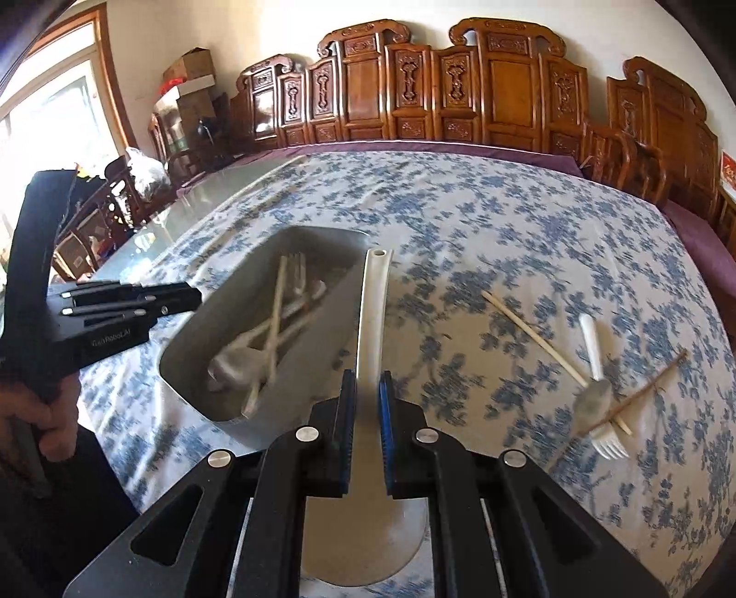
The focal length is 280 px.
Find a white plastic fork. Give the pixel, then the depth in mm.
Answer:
(592, 347), 187 mm

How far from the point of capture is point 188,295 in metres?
0.182

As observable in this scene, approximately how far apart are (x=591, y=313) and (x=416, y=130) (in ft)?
3.972

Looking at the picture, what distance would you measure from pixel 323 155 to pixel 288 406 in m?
0.707

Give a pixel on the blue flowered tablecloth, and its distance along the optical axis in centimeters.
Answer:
(506,221), 34.2 centimeters

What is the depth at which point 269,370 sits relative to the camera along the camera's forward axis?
222mm

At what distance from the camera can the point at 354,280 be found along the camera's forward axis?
0.744 feet

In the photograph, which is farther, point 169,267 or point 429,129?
point 429,129

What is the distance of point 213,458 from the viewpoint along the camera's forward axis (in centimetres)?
6.2

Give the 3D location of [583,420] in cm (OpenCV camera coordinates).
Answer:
(16.2, 8.2, 15.4)

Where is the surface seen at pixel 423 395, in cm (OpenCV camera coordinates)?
(4.2, 6.2, 19.8)

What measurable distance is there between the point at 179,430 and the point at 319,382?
14.2 cm

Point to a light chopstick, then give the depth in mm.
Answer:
[534,336], 210 mm

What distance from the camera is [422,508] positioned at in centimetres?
14.2

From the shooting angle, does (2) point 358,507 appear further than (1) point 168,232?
No

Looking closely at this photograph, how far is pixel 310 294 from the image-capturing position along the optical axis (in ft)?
0.931

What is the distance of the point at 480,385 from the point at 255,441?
16.7cm

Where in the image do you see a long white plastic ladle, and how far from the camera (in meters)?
(375,313), 0.123 meters

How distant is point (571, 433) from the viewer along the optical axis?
5.93 inches

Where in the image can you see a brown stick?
(650, 384)

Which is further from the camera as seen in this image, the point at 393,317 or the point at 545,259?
the point at 545,259

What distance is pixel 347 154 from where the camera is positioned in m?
0.656
